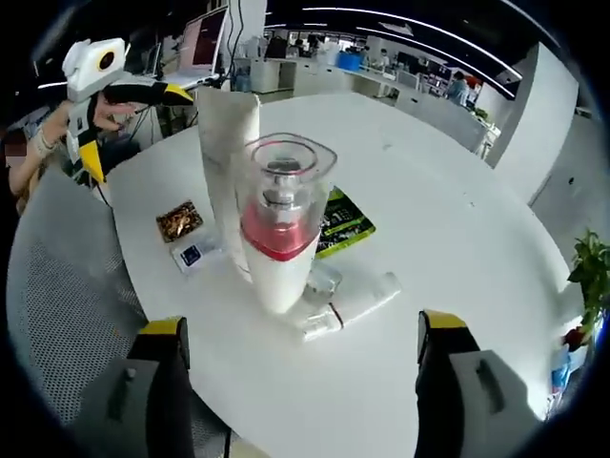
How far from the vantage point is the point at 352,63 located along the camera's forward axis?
190.8 centimetres

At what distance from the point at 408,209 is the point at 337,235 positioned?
15.3 centimetres

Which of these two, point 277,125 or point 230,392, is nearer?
point 230,392

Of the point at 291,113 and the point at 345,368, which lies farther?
the point at 291,113

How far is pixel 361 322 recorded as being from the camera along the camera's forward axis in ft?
0.630

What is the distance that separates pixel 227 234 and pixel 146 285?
15.3 centimetres

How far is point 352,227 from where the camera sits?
0.889ft

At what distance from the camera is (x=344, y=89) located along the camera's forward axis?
2124 mm

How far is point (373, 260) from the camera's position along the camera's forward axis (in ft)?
0.799

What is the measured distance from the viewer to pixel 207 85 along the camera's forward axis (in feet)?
1.380

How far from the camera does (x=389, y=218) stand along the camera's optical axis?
295 mm

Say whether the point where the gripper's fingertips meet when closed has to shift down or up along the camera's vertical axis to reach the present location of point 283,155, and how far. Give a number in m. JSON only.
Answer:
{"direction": "up", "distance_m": 0.087}

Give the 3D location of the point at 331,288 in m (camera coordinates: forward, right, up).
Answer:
(0.190, 0.027, -0.059)

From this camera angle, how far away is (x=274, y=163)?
80 millimetres

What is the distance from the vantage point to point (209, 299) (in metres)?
0.190

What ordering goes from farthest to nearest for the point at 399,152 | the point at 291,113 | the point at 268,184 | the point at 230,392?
the point at 291,113, the point at 399,152, the point at 230,392, the point at 268,184

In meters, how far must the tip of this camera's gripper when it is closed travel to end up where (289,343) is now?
0.076

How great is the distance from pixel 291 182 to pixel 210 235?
20.1cm

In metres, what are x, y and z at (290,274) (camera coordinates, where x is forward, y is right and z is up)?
(0.117, -0.008, -0.027)

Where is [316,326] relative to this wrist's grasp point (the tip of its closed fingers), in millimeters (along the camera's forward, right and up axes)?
(37, 1, -33)

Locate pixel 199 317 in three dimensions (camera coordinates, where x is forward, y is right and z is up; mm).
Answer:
(176, -108, -93)

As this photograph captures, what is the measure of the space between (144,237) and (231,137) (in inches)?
9.68

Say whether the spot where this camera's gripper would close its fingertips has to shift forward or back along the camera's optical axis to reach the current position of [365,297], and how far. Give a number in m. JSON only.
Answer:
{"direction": "forward", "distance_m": 0.054}

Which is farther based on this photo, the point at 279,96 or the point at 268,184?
the point at 279,96

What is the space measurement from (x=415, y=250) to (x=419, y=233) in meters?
0.040

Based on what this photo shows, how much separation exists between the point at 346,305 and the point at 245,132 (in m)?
0.163

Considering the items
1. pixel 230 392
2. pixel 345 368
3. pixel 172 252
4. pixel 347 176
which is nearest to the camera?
pixel 230 392
